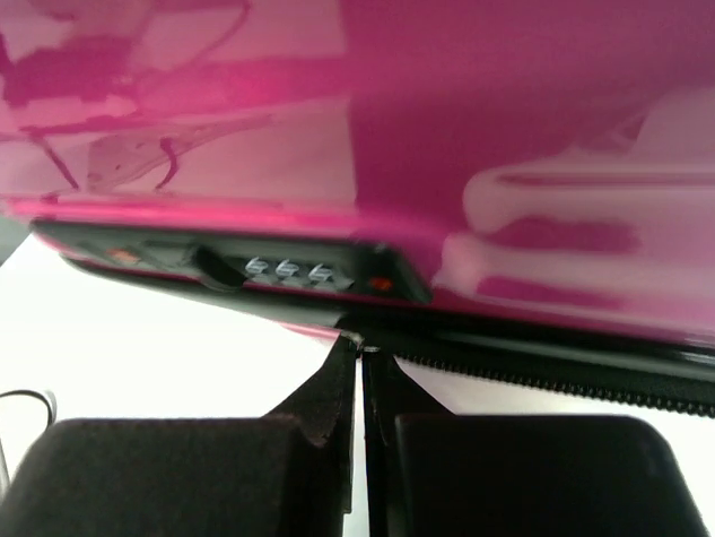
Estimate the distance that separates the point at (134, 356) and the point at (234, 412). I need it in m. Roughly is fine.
Just about 0.10 meters.

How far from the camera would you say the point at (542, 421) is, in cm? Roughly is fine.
Estimated at 3 centimeters.

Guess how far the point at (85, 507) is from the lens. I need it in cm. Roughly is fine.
Depth: 3 centimeters.

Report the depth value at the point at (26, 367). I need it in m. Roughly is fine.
0.36 meters from the camera.

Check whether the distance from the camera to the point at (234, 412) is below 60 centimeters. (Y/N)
Y

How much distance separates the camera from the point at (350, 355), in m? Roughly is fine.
That's 0.12 meters.

